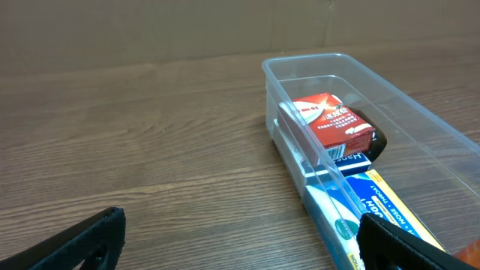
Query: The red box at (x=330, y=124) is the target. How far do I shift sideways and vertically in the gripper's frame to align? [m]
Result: Right 0.096 m, down 0.032 m
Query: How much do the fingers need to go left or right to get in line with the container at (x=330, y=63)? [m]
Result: Right 0.128 m
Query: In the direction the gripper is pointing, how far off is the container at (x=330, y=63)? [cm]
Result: 28.9 cm
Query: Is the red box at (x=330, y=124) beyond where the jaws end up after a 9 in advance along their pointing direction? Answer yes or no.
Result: No
